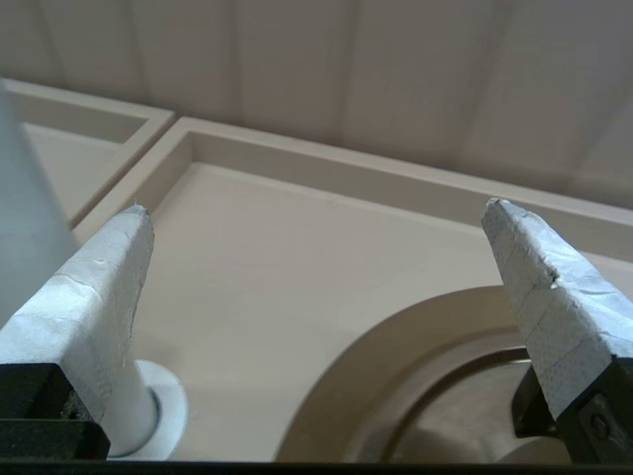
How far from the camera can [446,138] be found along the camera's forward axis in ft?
0.932

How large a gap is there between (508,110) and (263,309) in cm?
18.3

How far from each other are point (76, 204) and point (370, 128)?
18.9 centimetres

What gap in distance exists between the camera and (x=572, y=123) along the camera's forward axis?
0.845 ft

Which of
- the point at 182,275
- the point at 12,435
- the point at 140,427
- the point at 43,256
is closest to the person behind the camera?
the point at 12,435

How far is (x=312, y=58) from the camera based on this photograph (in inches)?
10.55

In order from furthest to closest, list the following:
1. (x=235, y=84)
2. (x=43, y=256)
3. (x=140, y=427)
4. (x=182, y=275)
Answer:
(x=235, y=84) > (x=182, y=275) > (x=140, y=427) > (x=43, y=256)

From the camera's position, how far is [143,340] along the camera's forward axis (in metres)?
0.204

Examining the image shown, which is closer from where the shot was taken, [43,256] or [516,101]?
[43,256]

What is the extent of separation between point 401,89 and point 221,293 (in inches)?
6.48

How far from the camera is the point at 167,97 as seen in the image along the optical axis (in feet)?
1.047

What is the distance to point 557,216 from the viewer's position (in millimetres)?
269

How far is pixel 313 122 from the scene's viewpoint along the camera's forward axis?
301mm

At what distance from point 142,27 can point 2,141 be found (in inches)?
9.40

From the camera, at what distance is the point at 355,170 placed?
10.88 inches

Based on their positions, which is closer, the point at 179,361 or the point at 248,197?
the point at 179,361

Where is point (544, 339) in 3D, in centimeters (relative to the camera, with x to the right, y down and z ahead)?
(5.1, 2.3, 10.0)

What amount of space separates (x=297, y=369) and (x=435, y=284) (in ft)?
0.298

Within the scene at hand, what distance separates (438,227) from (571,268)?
16.8cm

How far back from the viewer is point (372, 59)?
0.259 metres

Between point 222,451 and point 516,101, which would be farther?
point 516,101

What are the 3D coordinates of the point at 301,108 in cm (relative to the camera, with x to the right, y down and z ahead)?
(-1.1, -8.9, 29.5)

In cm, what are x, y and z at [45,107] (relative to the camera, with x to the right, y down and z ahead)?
(-20.8, -10.0, 31.1)
